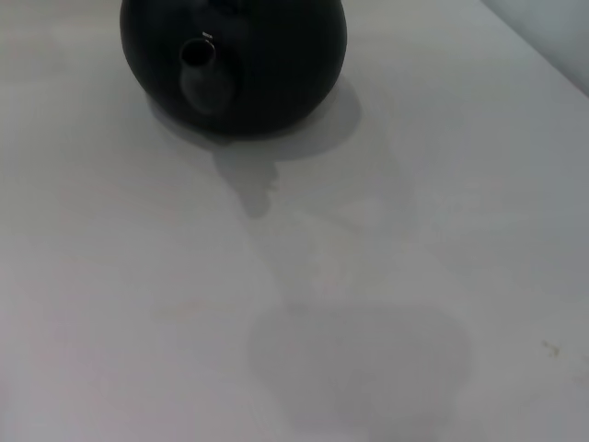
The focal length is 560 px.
Query: Camera-to-spot at pixel [410, 199] range? Use a full sentence.
Result: The spot at pixel [410, 199] is at a depth of 318 mm.
Query: what's the real distance the spot at pixel [229, 145] to the spot at pixel [179, 423]
Use a full sentence.
Result: The vector from the spot at pixel [229, 145] to the spot at pixel [179, 423] has a length of 167 mm.
Query: Report the depth value at the spot at pixel [28, 318]. Use a full sentence.
Result: The spot at pixel [28, 318] is at a depth of 237 mm.
Query: Find the depth of the spot at pixel [501, 357]. Use a full sentence.
Result: Looking through the camera, the spot at pixel [501, 357] is about 256 mm away.
Query: Is the spot at pixel [229, 145] nearer than 200 mm to the camera or not? Write 1 for yes and 0 for no.
Result: 0
Query: In this image, which is closer: the spot at pixel [264, 147] or the spot at pixel [440, 21]? Use a full sentence.
Result: Between the spot at pixel [440, 21] and the spot at pixel [264, 147], the nearer to the camera turns out to be the spot at pixel [264, 147].
Query: How far is the spot at pixel [179, 423] from me, looking through this camera? Use a full sentence.
Result: In camera coordinates, the spot at pixel [179, 423] has a depth of 216 mm.
